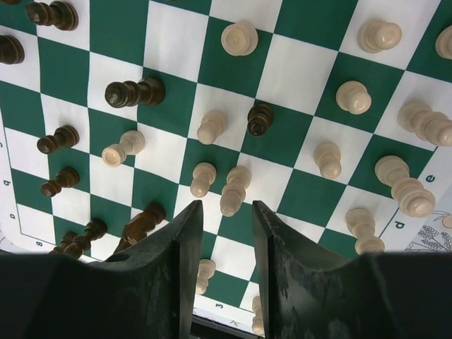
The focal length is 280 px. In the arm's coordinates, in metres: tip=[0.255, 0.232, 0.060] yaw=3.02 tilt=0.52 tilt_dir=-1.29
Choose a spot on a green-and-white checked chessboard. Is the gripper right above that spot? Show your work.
Green-and-white checked chessboard: at (308, 53)
Where the gripper would land: (230, 197)
Offset right in the picture ≈ 0.038 m
Offset up in the picture ≈ 0.077 m
Picture right, in the arm's axes = (cos(yaw), sin(yaw)) = (cos(3.02), sin(3.02)) = (-0.993, 0.121)
Picture up, in the arm's axes = (-sin(yaw), cos(yaw)) = (-0.121, -0.993)
Move = offset right × picture right + offset up × picture up = 0.038 × (-0.993, 0.121) + 0.077 × (-0.121, -0.993) = (-0.047, -0.072) m
New position = tip + move = (0.255, 0.232) + (-0.047, -0.072) = (0.208, 0.160) m
Length of the move = √((-0.047)² + (-0.072)²) = 0.086 m
Lined up (within 0.02 m)? 0.086 ≥ 0.02, so no
